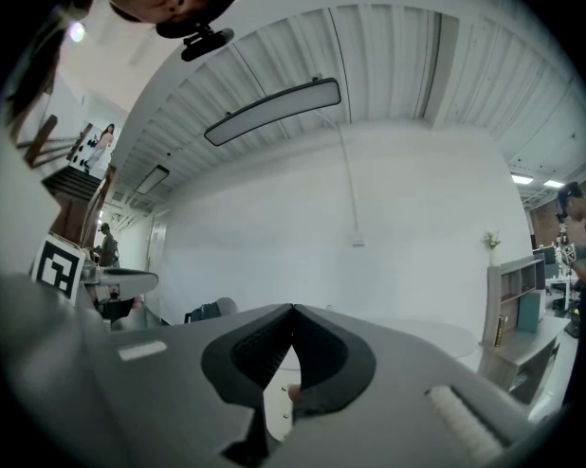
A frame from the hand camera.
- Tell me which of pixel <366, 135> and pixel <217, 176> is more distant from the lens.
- pixel <217, 176>
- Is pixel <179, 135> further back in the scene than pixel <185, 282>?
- no
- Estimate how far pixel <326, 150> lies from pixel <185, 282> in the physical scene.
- 2.34 meters
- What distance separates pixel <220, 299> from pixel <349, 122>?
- 2.29 meters
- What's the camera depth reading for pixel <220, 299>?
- 1.29 meters
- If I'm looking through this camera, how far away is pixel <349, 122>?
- 1.22 meters
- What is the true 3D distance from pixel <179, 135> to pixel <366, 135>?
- 2.10 meters
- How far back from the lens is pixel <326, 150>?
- 1.26 meters
